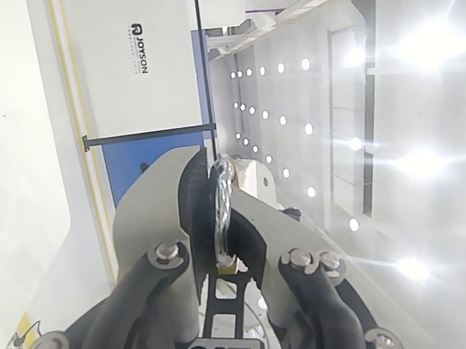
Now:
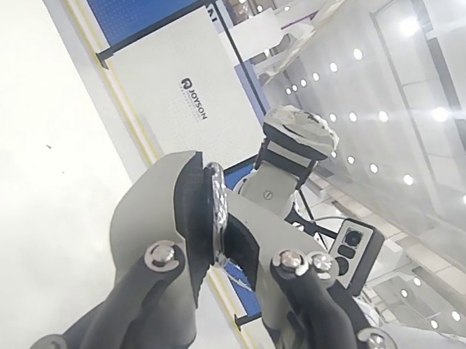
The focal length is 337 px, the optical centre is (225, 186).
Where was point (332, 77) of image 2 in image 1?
[276, 77]
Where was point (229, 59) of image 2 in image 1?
[189, 21]
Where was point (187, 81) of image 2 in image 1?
[137, 27]
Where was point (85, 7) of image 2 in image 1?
out of view
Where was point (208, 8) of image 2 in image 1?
out of view
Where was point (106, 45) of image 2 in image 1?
out of view
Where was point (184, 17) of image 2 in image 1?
out of view
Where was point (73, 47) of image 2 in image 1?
out of view
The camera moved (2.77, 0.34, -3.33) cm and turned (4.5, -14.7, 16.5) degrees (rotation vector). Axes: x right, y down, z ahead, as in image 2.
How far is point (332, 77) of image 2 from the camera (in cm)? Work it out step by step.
In image 1: (276, 77)
Lens distortion: small
With the camera's turn undone = (276, 77) rotated by (-4.5, 14.7, -16.5) degrees = (335, 77)
Parallax in x = 335 − 332 = 3 px, too small to triangulate
Depth ≈ 684.0 cm
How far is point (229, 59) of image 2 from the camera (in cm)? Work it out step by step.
In image 1: (189, 21)
Lens distortion: small
With the camera's turn undone = (189, 21) rotated by (-4.5, 14.7, -16.5) degrees = (235, 58)
Parallax in x = 235 − 229 = 6 px, too small to triangulate
Depth ≈ 307.2 cm
